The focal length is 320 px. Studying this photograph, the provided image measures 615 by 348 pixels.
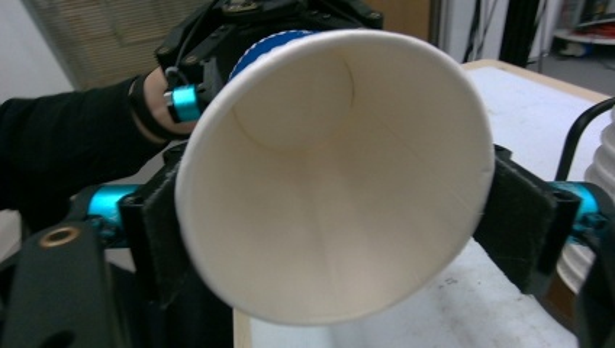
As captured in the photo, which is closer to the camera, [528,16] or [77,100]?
[77,100]

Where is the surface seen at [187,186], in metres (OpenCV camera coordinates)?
(-0.028, 0.003, 0.075)

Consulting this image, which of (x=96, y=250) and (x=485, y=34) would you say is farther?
(x=485, y=34)

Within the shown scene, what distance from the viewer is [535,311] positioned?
22.1cm

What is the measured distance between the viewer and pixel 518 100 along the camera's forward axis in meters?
0.48

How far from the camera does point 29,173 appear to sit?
315 millimetres

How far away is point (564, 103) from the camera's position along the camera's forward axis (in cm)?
45.4

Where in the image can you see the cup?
(334, 174)

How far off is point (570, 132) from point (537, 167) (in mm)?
184

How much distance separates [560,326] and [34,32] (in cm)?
235.5

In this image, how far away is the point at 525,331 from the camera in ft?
0.69

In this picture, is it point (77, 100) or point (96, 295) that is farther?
point (77, 100)

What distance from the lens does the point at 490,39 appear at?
1290 millimetres

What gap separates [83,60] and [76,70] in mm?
76

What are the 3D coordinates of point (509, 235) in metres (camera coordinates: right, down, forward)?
(0.054, 0.017, 0.084)

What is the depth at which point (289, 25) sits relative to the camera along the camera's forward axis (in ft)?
0.57

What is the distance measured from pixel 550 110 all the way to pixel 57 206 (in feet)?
2.21

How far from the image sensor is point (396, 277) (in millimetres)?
103
